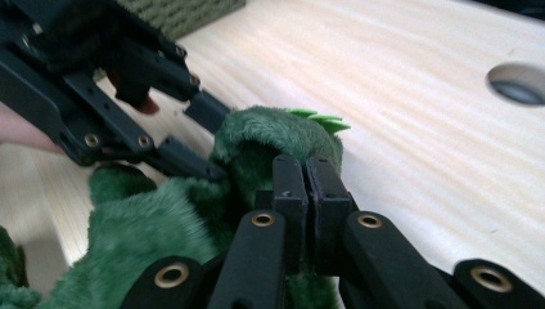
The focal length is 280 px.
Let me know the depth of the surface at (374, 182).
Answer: Around 18.6 centimeters.
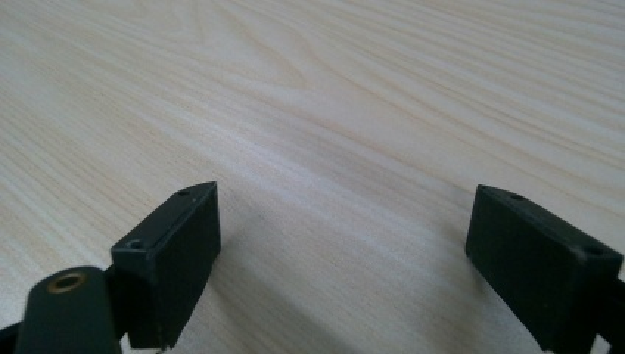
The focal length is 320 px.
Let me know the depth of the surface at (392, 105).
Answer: Around 13.2 centimeters.
